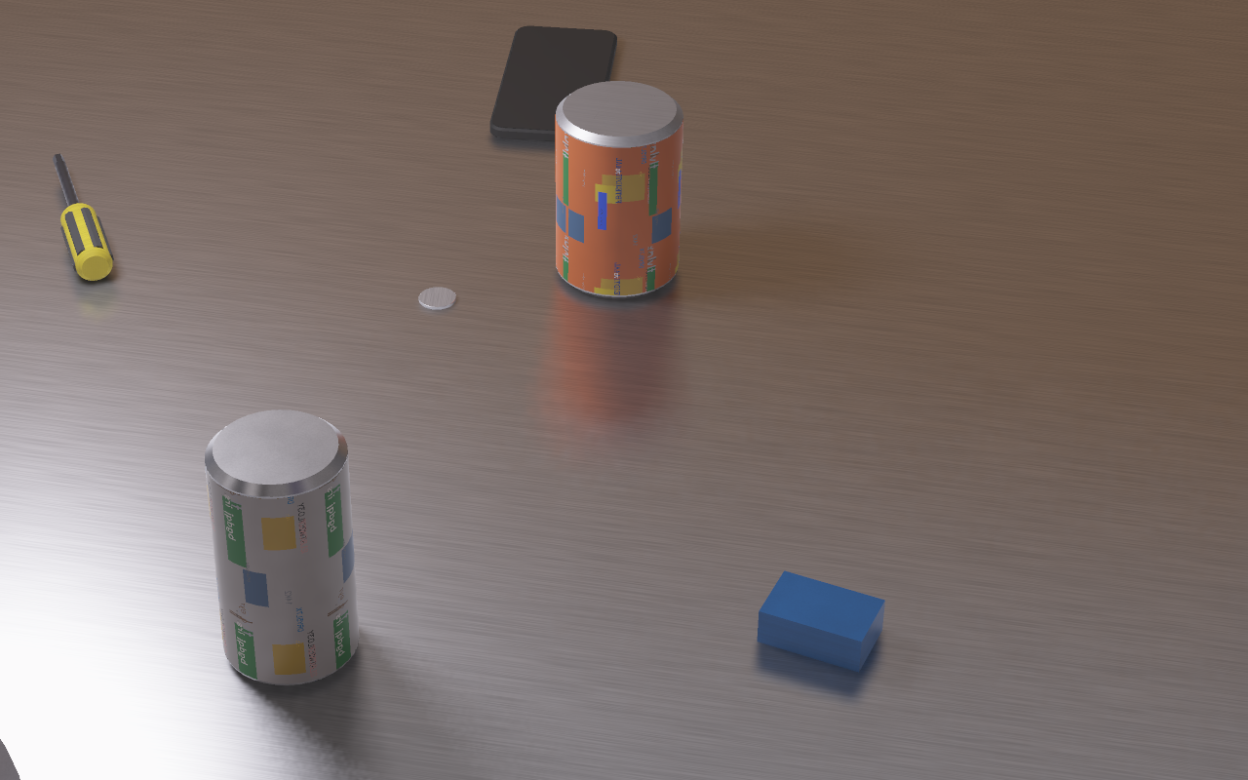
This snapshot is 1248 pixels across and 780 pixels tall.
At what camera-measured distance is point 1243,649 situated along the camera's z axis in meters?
1.243

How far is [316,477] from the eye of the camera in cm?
114.7

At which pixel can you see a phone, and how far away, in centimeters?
(547, 77), 169.5 centimeters

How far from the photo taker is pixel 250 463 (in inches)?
45.38

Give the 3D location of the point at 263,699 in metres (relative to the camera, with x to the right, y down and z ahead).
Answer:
(-0.172, 0.148, 1.203)

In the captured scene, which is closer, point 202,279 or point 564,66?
point 202,279

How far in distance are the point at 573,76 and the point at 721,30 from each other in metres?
0.134

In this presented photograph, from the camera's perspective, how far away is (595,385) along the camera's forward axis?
1.418 meters

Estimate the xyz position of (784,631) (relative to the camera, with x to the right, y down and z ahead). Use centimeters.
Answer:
(7.8, 11.8, 123.1)

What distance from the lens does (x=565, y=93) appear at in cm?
167.8

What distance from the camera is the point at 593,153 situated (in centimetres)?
143.2

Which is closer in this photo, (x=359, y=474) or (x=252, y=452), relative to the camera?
(x=252, y=452)

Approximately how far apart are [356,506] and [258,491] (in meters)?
0.188

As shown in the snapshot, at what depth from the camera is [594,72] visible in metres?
1.702

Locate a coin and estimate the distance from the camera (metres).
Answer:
[437, 298], 1.484 metres

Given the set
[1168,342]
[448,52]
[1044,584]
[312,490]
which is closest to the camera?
[312,490]

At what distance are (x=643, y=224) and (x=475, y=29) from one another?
1.198 feet

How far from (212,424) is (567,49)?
46.8 centimetres

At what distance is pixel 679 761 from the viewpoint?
46.15 inches
